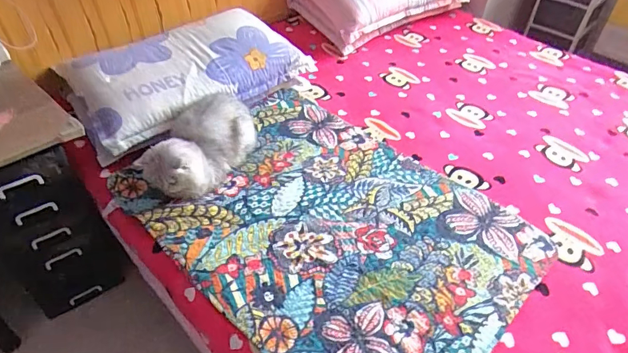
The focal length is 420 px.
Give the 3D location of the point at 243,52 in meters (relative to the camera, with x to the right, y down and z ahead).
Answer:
(-0.223, -0.390, 1.334)

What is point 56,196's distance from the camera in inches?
43.51

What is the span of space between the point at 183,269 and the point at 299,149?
0.512 meters

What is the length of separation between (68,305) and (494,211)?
1345mm

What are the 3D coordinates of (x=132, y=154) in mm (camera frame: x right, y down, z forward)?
(-491, -60, 1145)

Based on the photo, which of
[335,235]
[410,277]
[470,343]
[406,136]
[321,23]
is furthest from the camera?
[321,23]

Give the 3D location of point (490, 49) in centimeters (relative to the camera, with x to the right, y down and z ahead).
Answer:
(82.5, -59.4, 197.9)

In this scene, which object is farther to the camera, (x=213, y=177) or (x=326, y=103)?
(x=326, y=103)

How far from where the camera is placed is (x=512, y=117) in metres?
1.521

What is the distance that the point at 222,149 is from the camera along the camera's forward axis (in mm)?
1155

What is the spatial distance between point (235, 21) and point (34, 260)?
0.937m

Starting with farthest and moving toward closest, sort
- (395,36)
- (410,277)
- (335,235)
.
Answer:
(395,36) → (335,235) → (410,277)

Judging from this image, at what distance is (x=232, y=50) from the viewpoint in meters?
1.328

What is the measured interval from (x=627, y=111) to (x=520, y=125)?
0.458m

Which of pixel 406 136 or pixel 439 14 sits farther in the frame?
pixel 439 14

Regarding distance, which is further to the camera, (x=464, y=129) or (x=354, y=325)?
(x=464, y=129)

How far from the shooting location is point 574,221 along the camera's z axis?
111.2 centimetres

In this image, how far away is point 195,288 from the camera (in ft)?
3.063

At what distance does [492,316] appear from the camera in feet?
2.910

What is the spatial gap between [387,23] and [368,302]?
1392mm

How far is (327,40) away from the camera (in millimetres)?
1769

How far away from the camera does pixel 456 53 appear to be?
191.6 centimetres

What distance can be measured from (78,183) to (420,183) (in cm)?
93.5
